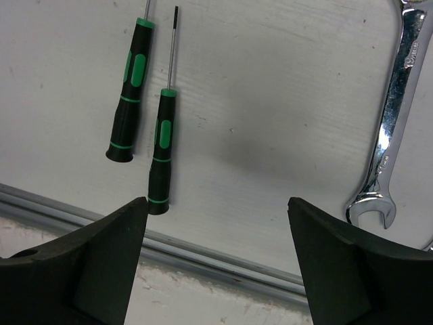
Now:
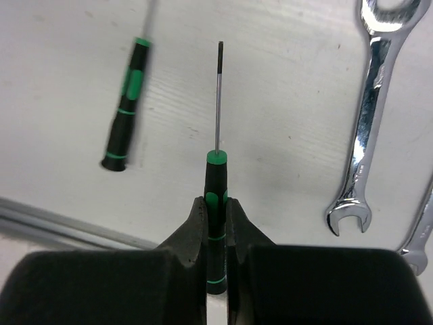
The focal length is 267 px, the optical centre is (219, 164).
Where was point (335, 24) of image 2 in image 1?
out of view
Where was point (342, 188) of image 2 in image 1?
[363, 181]
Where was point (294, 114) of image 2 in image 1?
[311, 100]
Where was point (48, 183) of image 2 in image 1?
[56, 174]
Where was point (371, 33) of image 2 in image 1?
[405, 2]
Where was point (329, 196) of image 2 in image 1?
[349, 189]
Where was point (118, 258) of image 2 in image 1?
on the gripper
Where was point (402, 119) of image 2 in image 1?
out of view
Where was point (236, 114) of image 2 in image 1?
[247, 101]
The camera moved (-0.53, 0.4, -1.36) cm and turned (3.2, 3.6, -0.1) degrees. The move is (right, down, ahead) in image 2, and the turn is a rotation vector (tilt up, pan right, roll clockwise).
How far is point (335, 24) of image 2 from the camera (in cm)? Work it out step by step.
Match in image 1: out of view, so can't triangulate
Estimated depth ≈ 17.6 cm
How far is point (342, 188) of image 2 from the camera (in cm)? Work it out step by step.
Match in image 1: (363, 181)
Lens distortion: small
With the camera's turn undone = (363, 181) rotated by (-3.2, -3.6, 0.1) degrees = (343, 196)
Parallax in y = 196 - 188 = 8 px, too small to triangulate
Estimated depth ≈ 21.4 cm
